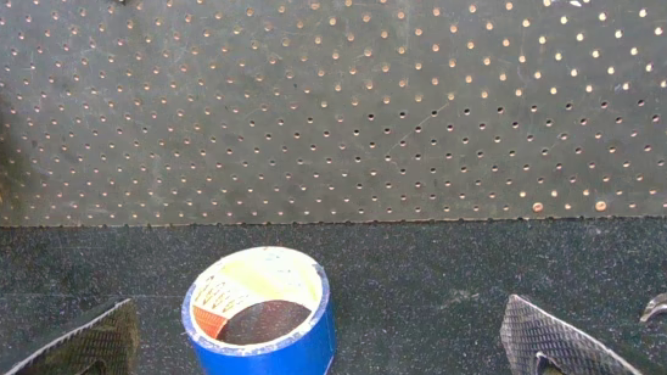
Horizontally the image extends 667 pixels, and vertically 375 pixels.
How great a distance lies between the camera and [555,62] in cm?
29.6

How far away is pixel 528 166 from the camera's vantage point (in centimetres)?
33.4

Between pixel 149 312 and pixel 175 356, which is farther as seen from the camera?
pixel 149 312

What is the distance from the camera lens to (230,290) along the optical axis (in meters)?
0.28

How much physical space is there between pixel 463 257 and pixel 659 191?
171mm

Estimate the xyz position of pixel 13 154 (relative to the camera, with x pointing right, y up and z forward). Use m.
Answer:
(-0.321, 0.034, 0.386)

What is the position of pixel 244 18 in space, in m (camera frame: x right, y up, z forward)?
(-0.070, 0.131, 0.305)

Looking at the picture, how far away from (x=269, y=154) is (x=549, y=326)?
296 mm

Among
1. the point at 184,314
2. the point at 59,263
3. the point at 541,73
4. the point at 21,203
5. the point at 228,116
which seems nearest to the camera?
the point at 184,314

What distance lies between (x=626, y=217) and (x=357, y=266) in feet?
0.77

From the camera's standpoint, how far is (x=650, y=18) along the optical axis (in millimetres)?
277

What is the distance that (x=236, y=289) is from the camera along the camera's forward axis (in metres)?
0.28

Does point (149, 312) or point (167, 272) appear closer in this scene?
point (149, 312)

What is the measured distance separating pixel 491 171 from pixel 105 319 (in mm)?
317

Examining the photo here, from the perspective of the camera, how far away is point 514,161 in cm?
33.4

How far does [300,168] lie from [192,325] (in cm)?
17.0

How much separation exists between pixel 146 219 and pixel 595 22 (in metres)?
0.42

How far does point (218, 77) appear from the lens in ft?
1.08

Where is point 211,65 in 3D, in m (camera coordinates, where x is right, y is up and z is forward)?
(-0.101, 0.101, 0.324)

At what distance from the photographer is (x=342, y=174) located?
35.8 centimetres

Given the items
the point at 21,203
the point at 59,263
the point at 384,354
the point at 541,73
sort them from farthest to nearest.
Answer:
the point at 21,203
the point at 59,263
the point at 541,73
the point at 384,354

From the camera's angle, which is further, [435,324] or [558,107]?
[558,107]

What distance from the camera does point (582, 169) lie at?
33.1cm
